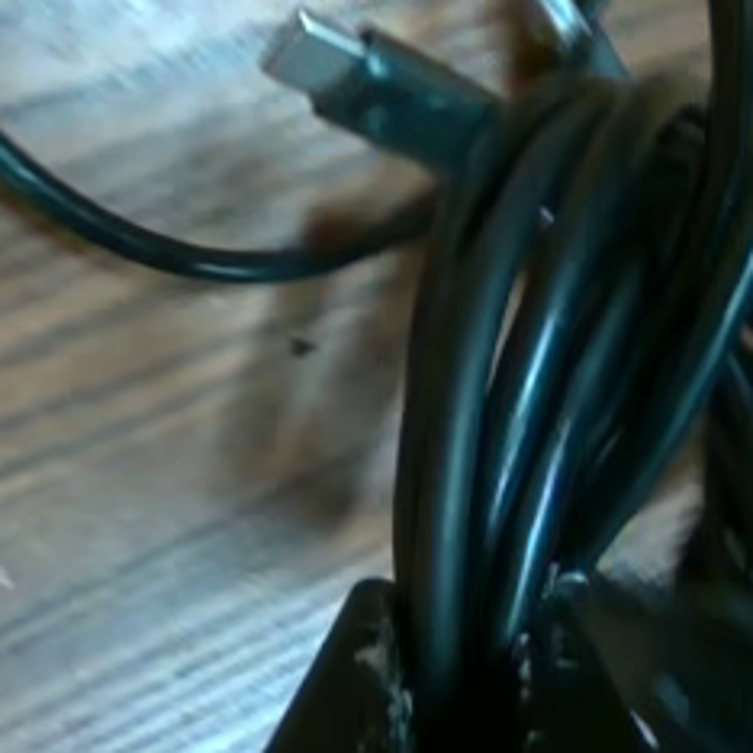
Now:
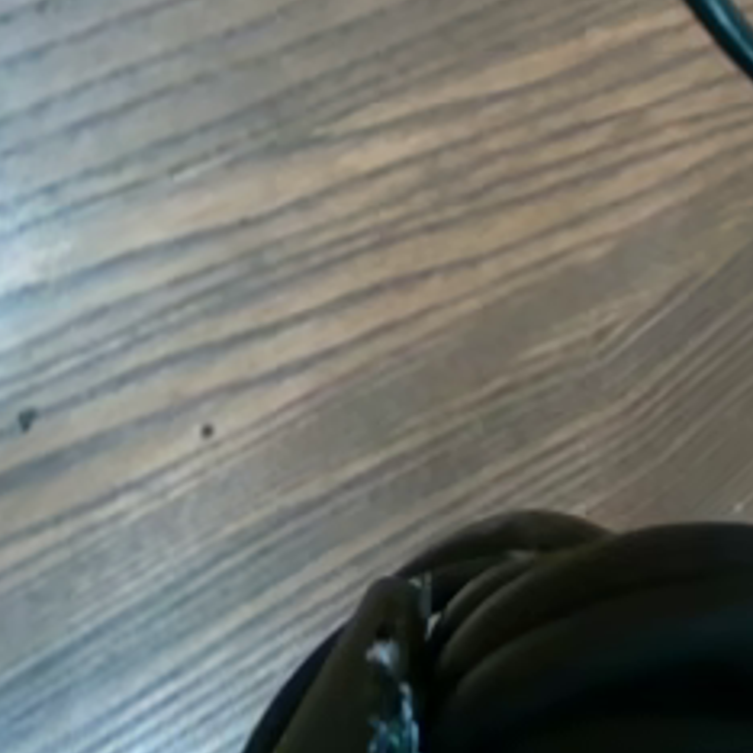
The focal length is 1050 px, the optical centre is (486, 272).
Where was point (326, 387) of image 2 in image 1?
hidden
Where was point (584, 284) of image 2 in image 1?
out of view
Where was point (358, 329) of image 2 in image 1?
hidden
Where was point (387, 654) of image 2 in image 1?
on the gripper
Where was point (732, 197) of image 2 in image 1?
out of view
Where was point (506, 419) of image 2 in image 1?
out of view
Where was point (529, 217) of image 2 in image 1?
out of view
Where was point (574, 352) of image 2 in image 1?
out of view
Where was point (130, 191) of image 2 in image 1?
out of view
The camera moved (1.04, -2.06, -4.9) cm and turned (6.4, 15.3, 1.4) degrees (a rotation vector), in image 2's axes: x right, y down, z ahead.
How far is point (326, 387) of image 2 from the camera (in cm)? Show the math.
Same point in image 1: hidden, so can't triangulate
Depth ≈ 22.7 cm
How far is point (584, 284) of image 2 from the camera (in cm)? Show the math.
Same point in image 1: out of view, so can't triangulate
Depth ≈ 27.0 cm
